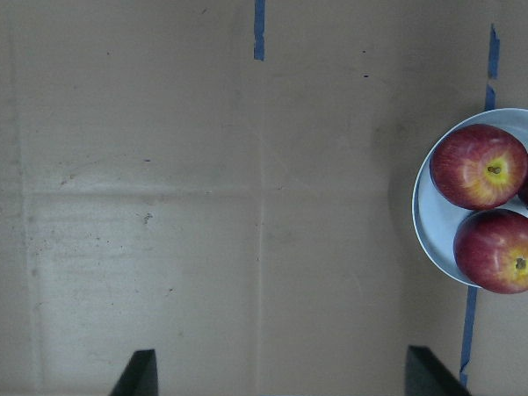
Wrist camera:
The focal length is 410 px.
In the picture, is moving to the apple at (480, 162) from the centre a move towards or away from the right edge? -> towards
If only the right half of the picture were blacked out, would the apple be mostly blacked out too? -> yes
